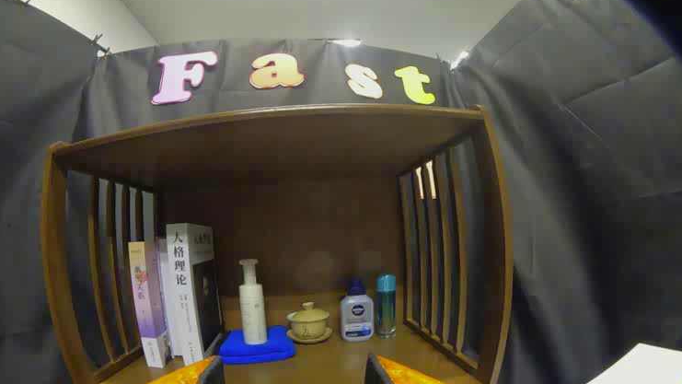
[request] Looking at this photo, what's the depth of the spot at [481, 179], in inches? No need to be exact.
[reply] Around 13 in.
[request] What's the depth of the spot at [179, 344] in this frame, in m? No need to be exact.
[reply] Around 0.37 m.
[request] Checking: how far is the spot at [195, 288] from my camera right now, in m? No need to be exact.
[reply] Around 0.39 m.
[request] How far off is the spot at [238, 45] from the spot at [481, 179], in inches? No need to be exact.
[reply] Around 57 in.
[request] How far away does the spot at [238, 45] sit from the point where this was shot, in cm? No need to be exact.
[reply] Around 131 cm.
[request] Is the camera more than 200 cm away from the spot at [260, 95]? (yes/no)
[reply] No.
